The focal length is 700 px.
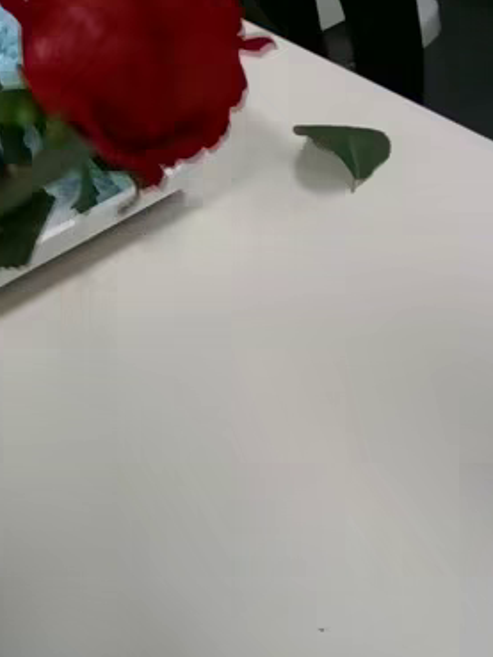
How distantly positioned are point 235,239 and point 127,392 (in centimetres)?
16.7

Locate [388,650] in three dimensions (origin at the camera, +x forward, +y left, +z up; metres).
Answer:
(0.342, -0.064, -0.145)

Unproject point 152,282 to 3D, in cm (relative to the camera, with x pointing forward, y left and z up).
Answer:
(58.5, 7.9, 4.0)

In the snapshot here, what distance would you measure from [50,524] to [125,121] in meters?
0.328

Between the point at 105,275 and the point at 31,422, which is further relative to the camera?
the point at 105,275

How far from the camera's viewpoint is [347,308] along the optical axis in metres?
0.497

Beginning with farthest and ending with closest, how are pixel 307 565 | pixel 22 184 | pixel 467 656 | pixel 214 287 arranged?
pixel 214 287, pixel 307 565, pixel 467 656, pixel 22 184

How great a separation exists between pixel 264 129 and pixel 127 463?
1.294 feet

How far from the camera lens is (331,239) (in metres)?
0.554

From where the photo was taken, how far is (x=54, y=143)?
193 millimetres

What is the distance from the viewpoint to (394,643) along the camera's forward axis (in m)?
0.344

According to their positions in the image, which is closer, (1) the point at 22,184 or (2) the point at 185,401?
(1) the point at 22,184

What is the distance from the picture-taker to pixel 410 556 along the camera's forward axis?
36.9cm

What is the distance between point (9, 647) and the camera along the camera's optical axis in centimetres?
39.7

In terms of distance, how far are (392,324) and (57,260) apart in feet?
1.084

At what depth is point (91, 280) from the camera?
0.613 meters

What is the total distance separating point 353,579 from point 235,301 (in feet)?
0.754

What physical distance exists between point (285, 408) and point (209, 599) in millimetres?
123

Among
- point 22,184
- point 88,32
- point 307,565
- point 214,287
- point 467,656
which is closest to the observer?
point 88,32

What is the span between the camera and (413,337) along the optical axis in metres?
0.462

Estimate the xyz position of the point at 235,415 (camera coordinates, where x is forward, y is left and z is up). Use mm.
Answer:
(461, 8, -55)

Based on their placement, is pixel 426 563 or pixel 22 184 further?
pixel 426 563

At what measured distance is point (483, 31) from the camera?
7.211 ft
